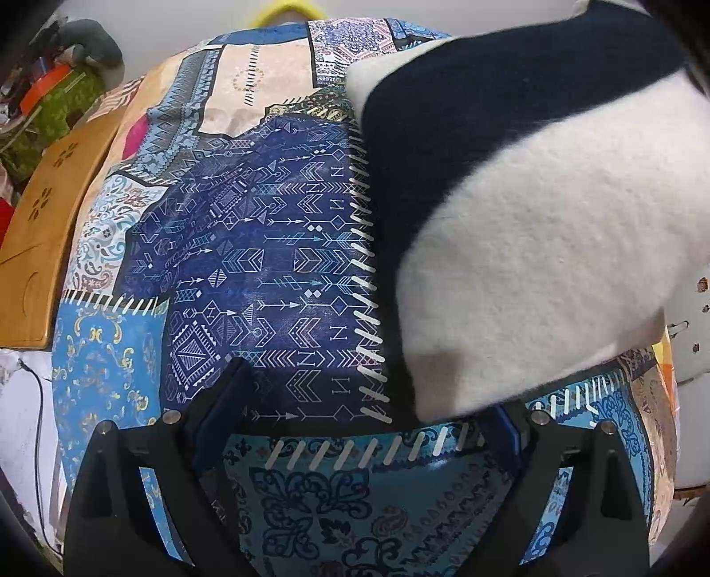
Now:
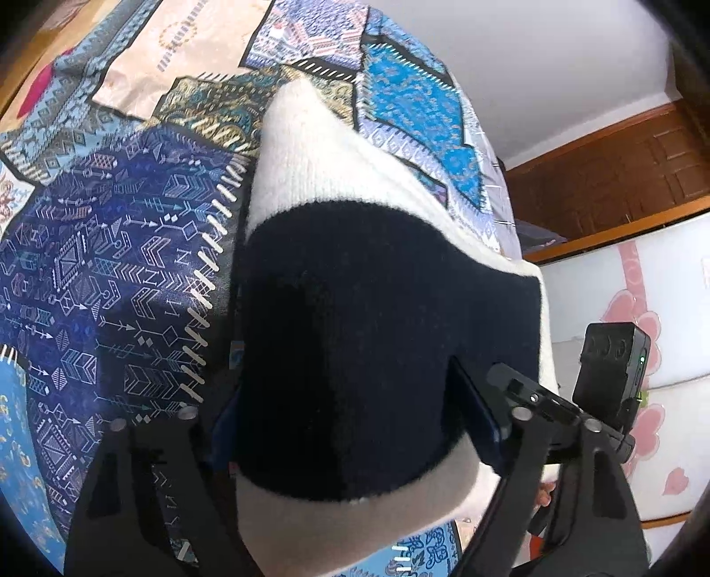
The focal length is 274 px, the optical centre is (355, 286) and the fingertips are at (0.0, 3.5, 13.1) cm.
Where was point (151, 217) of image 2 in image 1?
[303, 154]
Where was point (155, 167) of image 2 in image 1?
[292, 133]
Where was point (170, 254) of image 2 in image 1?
[326, 171]
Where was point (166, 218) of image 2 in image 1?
[316, 152]
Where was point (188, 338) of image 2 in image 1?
[354, 223]
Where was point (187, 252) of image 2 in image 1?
[339, 168]
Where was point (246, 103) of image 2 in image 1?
[338, 100]
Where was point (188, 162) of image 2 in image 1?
[318, 125]
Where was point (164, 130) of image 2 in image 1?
[286, 117]
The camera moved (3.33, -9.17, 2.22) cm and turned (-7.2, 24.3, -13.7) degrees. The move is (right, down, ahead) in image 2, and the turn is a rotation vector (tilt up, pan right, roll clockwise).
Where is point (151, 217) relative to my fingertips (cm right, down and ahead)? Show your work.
In image 1: (303, 154)
Lens distortion: noticeable, but triangulation still works here
Corrected for the turn = (303, 154) rotated by (7.2, -24.3, 13.7) degrees = (204, 53)
Shift in y = 53 - 217 = -164 px
Pixels from centre = 53 - 286 = -233 px
Depth = (focal length × move down - pixels from centre × move ahead) / shift = (274 × (-9.17) - (-233) × 2.22) / (-164) = (-2512.58 - (-517.26)) / (-164) = -1995.32 / (-164) = 12.2 cm
Right of the camera ≈ -11.8 cm
Down from the camera ≈ -3.9 cm
From the fingertips = (right, down, depth) - fingertips = (-11.8, -3.9, 12.2) - (0.0, 3.5, 13.1) = (-11.8, -7.4, -0.9) cm
Would closing now pinch that exact spot? no
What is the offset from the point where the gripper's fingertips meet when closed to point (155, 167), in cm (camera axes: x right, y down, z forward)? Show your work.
In image 1: (292, 133)
Lens distortion: noticeable, but triangulation still works here
Corrected for the turn = (292, 133) rotated by (7.2, -24.3, 13.7) degrees = (194, 17)
Shift in y = 17 - 167 = -150 px
Pixels from centre = 17 - 286 = -269 px
Depth = (focal length × move down - pixels from centre × move ahead) / shift = (274 × (-9.17) - (-269) × 2.22) / (-150) = (-2512.58 - (-597.18)) / (-150) = -1915.4 / (-150) = 12.8 cm
Right of the camera ≈ -12.9 cm
Down from the camera ≈ -7.6 cm
From the fingertips = (right, down, depth) - fingertips = (-12.9, -7.6, 12.8) - (0.0, 3.5, 13.1) = (-12.9, -11.1, -0.3) cm
Would closing now pinch that exact spot? no
